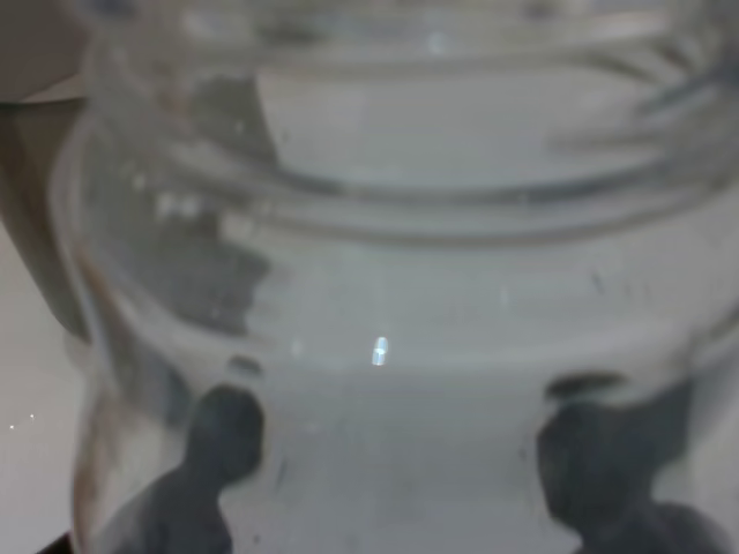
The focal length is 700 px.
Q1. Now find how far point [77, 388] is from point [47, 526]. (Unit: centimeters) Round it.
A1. 4 centimeters.

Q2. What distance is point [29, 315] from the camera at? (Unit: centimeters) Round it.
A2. 22 centimeters.

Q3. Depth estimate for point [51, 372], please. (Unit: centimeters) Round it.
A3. 20 centimeters.

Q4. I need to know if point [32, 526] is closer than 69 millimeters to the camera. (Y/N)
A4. N.

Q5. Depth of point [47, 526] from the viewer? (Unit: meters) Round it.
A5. 0.17 meters.

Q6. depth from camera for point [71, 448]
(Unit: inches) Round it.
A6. 7 inches.

